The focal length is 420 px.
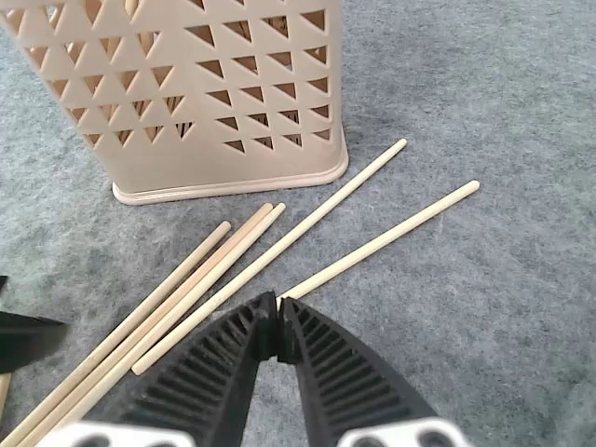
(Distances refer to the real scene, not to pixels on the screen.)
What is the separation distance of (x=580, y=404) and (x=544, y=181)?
0.114 metres

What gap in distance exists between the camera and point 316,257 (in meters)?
0.211

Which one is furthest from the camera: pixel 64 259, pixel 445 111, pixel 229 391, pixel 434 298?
pixel 445 111

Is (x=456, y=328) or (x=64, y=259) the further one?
(x=64, y=259)

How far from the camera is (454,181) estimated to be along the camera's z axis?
0.231 metres

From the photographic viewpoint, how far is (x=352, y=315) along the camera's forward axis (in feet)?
0.631

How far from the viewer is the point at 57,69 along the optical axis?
188 mm

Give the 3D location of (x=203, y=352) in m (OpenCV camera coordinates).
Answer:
(-0.024, 0.030, 0.097)

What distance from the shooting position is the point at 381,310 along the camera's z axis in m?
0.192

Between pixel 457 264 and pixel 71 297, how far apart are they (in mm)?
191

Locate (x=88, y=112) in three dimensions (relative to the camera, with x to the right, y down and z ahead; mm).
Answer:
(-107, -55, 205)

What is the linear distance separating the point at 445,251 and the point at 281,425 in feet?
0.359

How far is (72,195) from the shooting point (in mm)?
248

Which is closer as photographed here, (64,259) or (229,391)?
(229,391)

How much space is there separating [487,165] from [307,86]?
11.1 cm

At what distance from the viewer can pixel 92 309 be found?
0.673 feet

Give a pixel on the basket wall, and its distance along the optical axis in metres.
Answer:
(204, 94), 0.201 metres

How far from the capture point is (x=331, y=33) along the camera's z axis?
18.8cm
